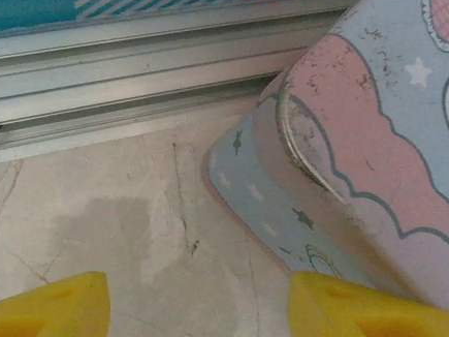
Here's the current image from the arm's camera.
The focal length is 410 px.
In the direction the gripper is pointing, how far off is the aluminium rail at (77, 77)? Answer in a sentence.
The fingertips would draw level with the aluminium rail at (77, 77) after a forward move of 9.4 cm.

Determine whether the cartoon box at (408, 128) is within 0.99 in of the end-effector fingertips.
No.

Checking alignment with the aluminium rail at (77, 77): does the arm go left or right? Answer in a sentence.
Relative to my fingers, the aluminium rail at (77, 77) is on my left.

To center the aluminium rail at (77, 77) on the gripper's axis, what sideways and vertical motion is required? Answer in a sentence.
In the end effector's frame, pointing the fingers straight at the aluminium rail at (77, 77) calls for a shift of 4.9 cm left and 2.2 cm up.

